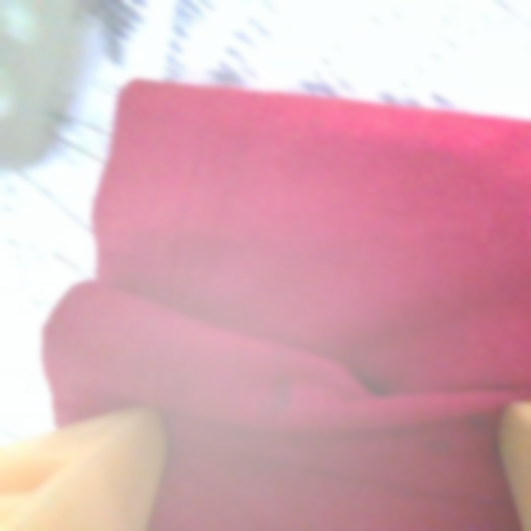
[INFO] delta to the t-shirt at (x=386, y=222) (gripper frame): Right 1.2cm, up 3.9cm, forward 2.1cm
